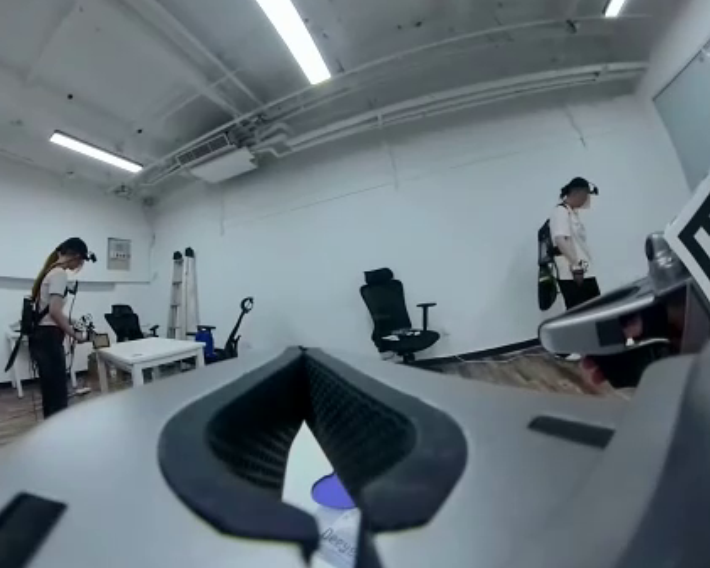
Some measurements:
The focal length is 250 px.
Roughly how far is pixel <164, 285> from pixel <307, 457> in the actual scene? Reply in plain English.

About 465 cm, straight-line.

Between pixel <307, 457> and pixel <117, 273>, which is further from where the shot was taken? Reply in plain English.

Probably pixel <117, 273>.

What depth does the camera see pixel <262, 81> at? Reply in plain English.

231 cm.

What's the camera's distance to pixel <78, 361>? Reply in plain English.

The camera is 245 cm from pixel <78, 361>.

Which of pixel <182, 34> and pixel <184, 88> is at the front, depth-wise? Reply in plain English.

Pixel <182, 34>, it seems.

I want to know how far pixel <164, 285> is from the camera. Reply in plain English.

Approximately 379 cm.

